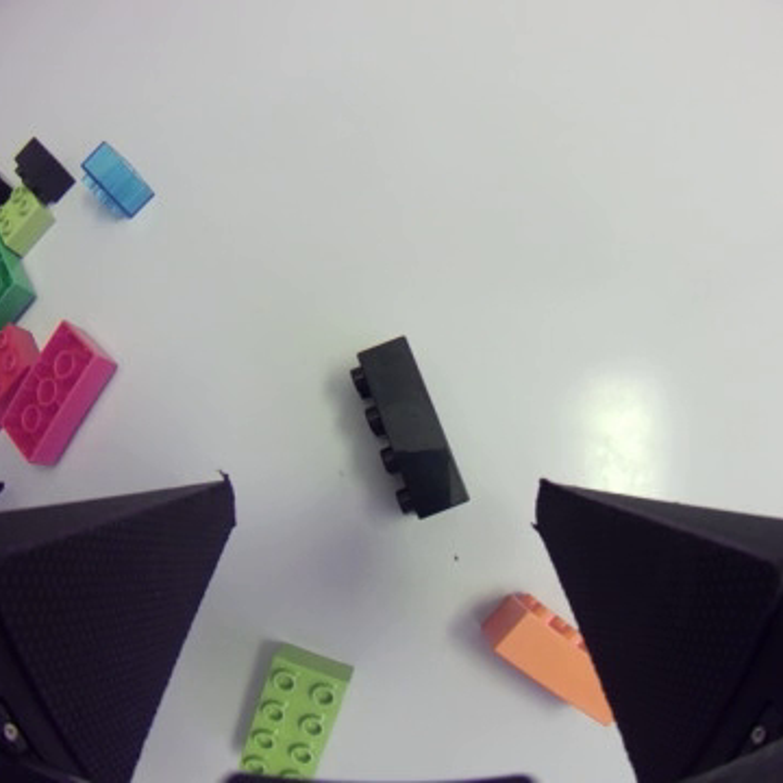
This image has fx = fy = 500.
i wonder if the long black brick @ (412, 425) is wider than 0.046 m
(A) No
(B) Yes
A
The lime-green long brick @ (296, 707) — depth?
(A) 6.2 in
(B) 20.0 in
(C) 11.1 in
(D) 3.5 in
A
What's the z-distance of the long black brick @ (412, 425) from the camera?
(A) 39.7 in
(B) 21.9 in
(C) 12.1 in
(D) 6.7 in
D
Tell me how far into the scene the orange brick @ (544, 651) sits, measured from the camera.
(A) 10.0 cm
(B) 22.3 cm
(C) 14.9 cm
C
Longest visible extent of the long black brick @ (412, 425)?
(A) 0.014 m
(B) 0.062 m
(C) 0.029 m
B
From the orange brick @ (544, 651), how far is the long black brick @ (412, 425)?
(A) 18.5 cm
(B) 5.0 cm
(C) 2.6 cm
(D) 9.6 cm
D
